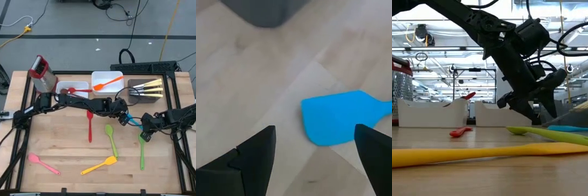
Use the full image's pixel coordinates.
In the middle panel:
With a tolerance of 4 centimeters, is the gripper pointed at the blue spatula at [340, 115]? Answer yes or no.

Yes

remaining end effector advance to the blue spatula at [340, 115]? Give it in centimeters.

About 2.6 centimeters

